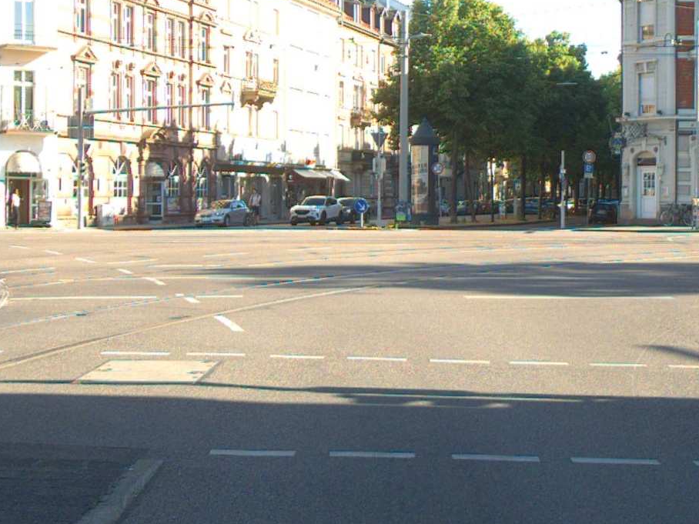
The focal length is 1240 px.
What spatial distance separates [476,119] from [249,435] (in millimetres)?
67009

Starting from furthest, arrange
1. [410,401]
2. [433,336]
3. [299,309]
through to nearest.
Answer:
[299,309] → [433,336] → [410,401]

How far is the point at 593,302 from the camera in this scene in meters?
16.2

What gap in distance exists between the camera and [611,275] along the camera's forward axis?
2056 centimetres

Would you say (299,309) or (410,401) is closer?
(410,401)

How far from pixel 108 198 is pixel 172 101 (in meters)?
9.45

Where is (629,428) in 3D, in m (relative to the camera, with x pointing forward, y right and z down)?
(7.83, 1.76, 1.01)

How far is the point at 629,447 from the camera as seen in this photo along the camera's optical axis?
738cm

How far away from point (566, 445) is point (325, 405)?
185 cm

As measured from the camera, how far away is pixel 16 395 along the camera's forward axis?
8762 mm

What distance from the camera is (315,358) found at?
1072 centimetres

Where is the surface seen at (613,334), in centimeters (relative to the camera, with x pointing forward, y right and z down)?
(1278, 272, 71)

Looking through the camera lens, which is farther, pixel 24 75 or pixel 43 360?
pixel 24 75

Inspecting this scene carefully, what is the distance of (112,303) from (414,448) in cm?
891

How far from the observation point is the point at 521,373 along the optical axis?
10.1 meters

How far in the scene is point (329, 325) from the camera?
13143 mm

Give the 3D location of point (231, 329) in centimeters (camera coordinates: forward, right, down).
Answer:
(1262, -119, 65)

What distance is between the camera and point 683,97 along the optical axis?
5684 cm

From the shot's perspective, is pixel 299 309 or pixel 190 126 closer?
pixel 299 309

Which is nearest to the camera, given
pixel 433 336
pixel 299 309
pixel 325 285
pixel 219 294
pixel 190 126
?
pixel 433 336

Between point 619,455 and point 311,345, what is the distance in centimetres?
479

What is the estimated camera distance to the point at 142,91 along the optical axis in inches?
2680

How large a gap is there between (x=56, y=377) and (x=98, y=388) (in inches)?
26.8
